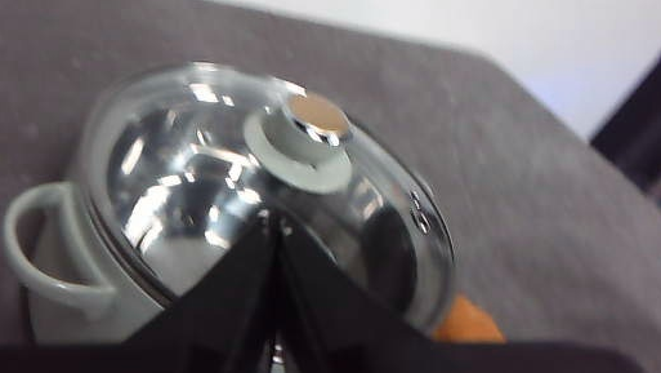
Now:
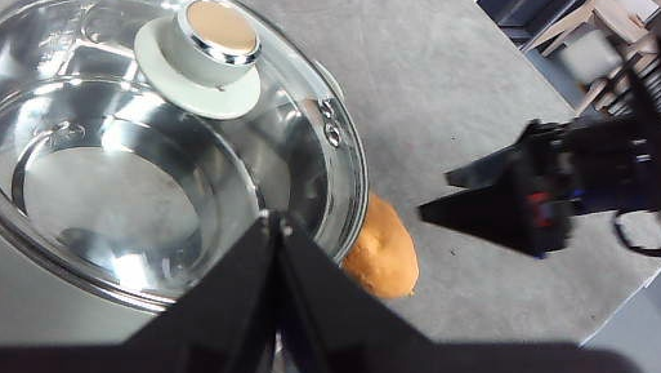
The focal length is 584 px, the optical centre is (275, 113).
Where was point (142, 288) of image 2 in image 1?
hidden
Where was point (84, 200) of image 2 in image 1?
[189, 282]
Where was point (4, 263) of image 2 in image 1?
[125, 300]
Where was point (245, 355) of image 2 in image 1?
on the gripper
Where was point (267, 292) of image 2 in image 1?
on the gripper
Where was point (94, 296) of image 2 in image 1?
hidden
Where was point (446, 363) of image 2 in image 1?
on the gripper
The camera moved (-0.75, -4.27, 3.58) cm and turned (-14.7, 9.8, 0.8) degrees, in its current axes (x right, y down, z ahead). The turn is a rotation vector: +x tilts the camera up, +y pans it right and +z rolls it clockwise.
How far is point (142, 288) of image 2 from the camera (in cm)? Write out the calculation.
Match in image 1: hidden, so can't triangulate
Depth ≈ 24.3 cm
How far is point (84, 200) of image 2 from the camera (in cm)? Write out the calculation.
Match in image 1: (189, 282)
Lens distortion: small
With the camera's turn undone = (189, 282) rotated by (14.7, -9.8, -0.8) degrees = (90, 133)
Disparity in y = 133 - 200 = -67 px
Pixels from centre = 133 - 113 = 20 px
Depth = (focal length * move down - pixels from centre * move ahead) / disparity = (584 * (-4.27) - 20 * 3.58) / (-67) = (-2493.68 - 71.6) / (-67) = -2565.28 / (-67) = 38.3 cm
